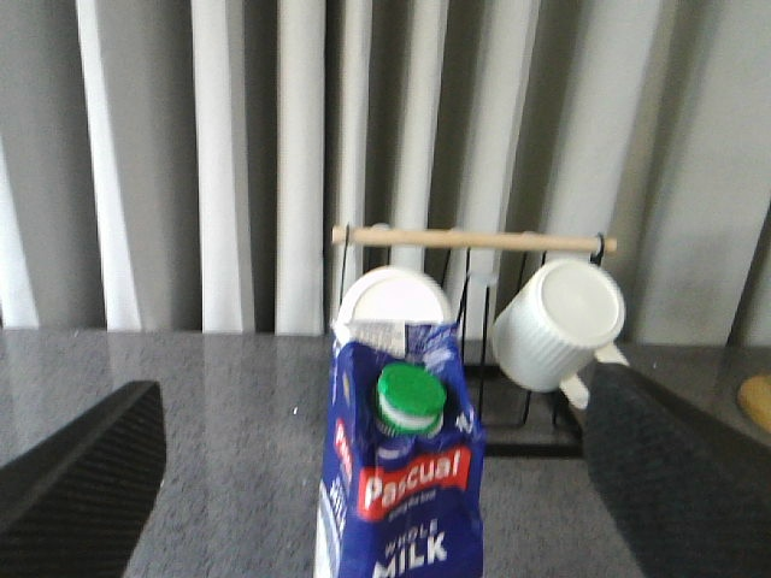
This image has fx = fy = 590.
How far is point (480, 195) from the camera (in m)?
0.656
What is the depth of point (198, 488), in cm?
45.3
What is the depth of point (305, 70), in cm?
56.7
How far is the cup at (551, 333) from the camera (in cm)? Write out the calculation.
Real size: about 11.9 cm
Edge pixels: (509, 376), (610, 275)
Apparent size = sqrt((610 - 509)^2 + (376 - 275)^2) = 143 px
Depth = focal length * real size / apparent size = 590 * 11.9 / 143 = 49.1 cm
